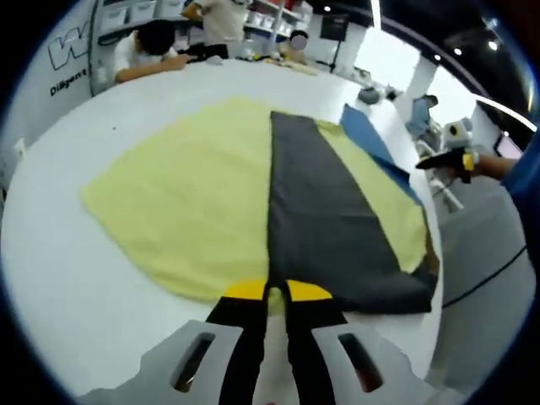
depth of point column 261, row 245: 7 in
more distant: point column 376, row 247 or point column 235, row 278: Point column 376, row 247
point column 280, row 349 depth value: 4 in
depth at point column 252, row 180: 9 in
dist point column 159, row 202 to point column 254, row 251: 5 in
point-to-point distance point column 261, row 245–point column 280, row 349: 4 in
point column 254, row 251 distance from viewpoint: 7 in
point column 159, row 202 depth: 7 in
